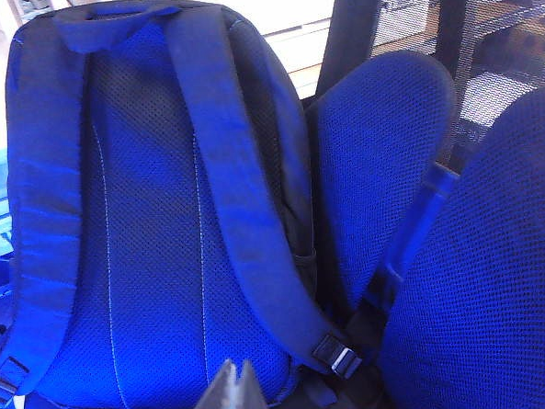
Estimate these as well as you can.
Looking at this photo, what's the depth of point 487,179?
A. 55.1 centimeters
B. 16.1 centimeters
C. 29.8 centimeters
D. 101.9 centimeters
C. 29.8 centimeters
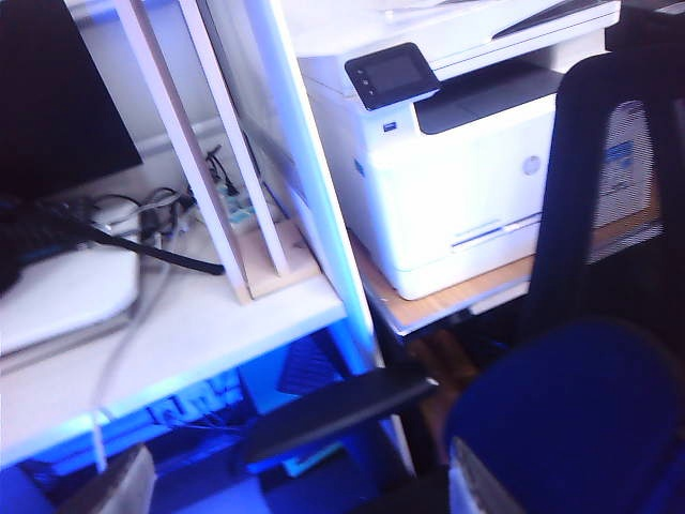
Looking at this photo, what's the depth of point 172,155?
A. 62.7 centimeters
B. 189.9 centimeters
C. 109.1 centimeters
C. 109.1 centimeters
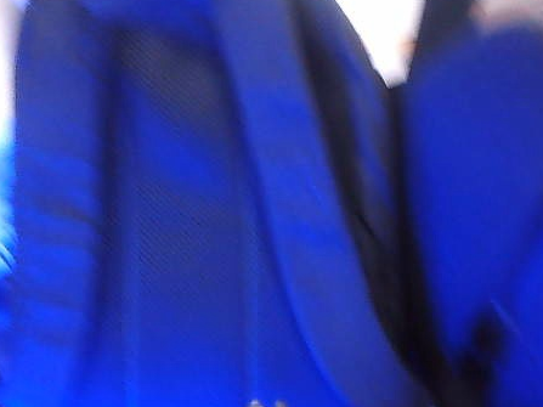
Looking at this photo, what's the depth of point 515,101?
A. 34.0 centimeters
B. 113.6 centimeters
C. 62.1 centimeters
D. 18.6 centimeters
A. 34.0 centimeters
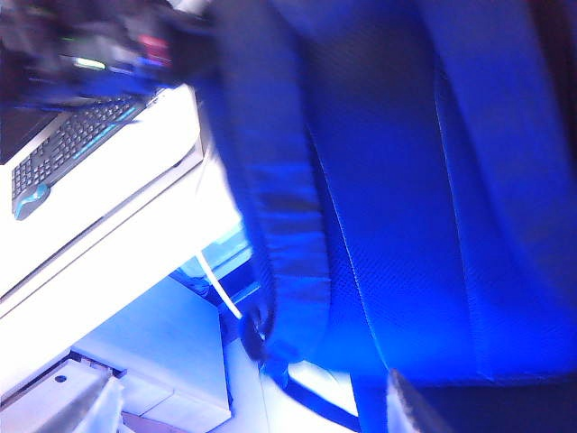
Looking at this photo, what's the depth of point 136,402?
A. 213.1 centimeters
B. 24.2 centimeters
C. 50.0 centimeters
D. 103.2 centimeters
D. 103.2 centimeters
